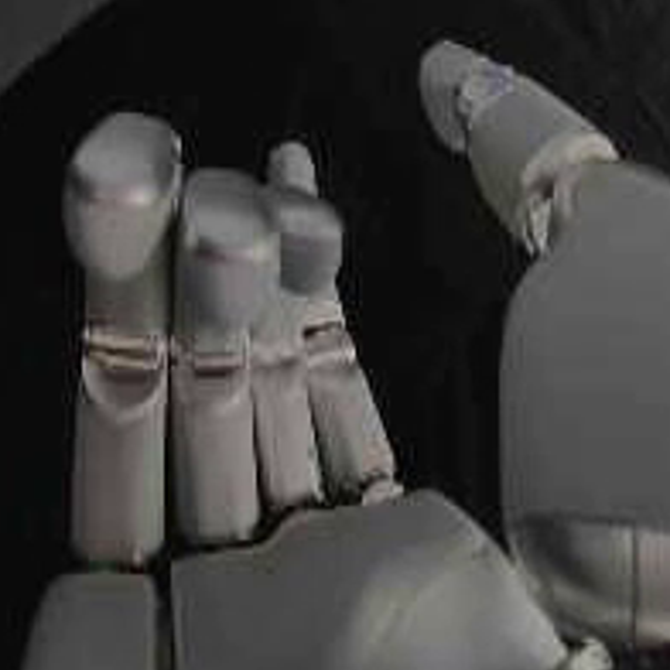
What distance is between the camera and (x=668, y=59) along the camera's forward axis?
86.1cm

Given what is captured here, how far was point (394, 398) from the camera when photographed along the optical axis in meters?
0.54

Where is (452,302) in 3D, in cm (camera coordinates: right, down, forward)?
(15.2, -3.2, 58.2)

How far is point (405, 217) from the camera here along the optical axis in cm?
58.1

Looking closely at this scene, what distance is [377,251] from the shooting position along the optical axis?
56.3 centimetres

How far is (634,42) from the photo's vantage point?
0.82 meters

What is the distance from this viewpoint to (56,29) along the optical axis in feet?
0.78

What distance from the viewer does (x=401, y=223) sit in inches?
22.75

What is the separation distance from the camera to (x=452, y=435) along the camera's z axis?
55.2 centimetres

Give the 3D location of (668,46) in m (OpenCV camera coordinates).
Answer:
(0.852, -0.573, 0.874)

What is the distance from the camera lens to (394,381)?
21.43 inches
